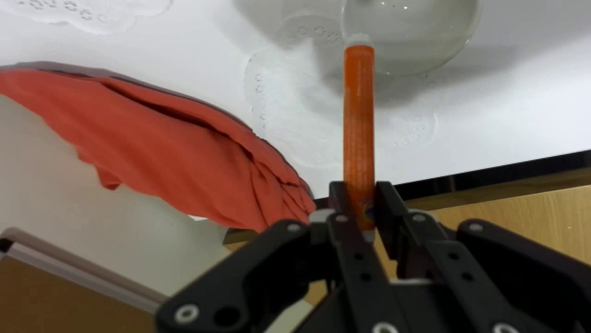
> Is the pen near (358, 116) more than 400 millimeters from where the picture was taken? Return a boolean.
False
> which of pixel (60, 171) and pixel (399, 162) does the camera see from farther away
Pixel (60, 171).
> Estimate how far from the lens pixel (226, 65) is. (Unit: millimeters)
Roughly 397 millimeters.
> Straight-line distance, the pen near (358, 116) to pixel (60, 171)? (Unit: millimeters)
Roughly 573 millimeters.
